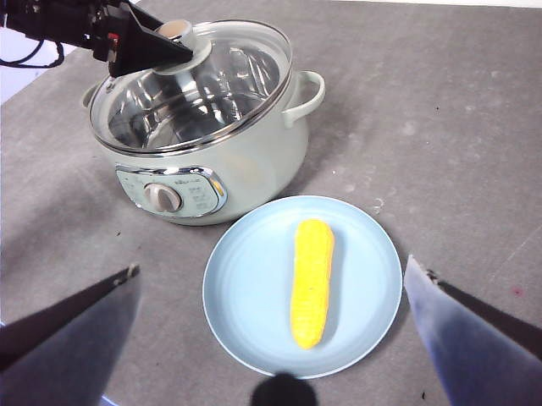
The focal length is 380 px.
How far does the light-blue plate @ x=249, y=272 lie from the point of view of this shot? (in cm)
41.5 cm
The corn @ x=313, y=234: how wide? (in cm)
3.4 cm
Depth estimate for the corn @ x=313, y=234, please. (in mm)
391 mm
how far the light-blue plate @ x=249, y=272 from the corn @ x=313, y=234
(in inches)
3.3 in
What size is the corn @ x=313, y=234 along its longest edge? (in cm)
12.8 cm
